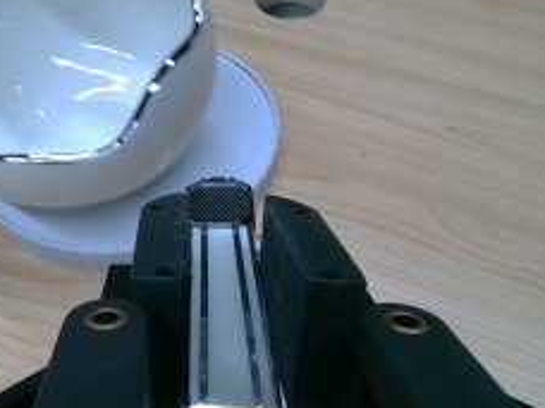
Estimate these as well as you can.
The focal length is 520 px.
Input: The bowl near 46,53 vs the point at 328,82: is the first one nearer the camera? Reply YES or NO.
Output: YES
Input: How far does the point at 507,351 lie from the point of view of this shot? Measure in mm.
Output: Roughly 227 mm
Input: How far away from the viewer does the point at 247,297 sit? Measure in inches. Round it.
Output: Roughly 4 in
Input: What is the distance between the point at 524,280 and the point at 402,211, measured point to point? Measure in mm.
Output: Roughly 59 mm
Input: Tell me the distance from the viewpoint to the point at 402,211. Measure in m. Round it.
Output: Roughly 0.27 m
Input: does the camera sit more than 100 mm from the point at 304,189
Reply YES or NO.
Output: YES
